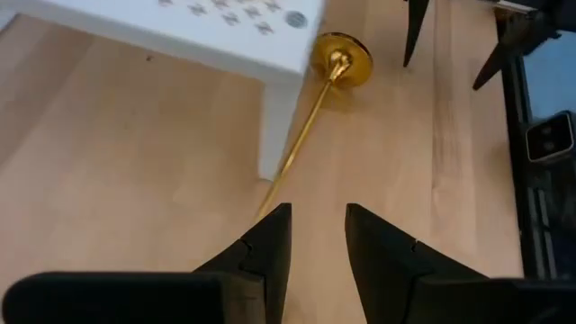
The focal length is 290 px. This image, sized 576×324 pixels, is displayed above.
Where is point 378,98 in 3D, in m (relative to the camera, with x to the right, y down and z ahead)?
(0.099, -0.075, 0.329)

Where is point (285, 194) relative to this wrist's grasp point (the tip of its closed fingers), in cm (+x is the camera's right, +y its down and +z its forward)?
(-1.5, 0.9, 16.1)

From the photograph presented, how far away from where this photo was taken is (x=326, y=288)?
0.244 meters

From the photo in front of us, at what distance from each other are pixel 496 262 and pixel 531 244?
0.048 m

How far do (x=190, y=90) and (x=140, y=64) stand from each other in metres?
0.061

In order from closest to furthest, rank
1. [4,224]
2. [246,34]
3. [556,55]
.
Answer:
[246,34] → [4,224] → [556,55]

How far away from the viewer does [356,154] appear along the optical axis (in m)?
0.298

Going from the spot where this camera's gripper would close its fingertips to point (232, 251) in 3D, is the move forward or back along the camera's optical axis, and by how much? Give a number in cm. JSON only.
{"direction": "back", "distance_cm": 4.2}

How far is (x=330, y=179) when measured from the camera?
283 millimetres

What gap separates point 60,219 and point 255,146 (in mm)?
172

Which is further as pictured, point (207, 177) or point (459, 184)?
point (459, 184)

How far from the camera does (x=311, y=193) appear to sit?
10.82 inches

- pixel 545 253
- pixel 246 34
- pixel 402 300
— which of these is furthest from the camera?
pixel 545 253

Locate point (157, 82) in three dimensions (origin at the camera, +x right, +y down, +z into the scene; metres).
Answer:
(-0.137, -0.084, 0.296)

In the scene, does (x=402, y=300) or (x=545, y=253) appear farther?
(x=545, y=253)

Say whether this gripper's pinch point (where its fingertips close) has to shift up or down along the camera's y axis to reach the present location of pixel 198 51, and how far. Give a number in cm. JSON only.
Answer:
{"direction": "up", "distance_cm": 7.0}

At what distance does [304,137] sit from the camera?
29.6 centimetres

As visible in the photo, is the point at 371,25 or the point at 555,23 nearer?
the point at 555,23

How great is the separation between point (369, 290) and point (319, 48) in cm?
25.2

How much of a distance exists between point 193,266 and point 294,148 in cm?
14.0

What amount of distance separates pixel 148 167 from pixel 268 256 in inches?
9.14

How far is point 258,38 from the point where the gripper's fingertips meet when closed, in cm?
8.6

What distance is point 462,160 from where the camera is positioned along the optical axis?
1.030ft

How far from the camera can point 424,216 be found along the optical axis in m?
0.282

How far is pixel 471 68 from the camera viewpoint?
0.370 metres

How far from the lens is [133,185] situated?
253 millimetres

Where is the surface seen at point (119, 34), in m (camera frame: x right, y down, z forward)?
(-0.078, -0.059, 0.131)
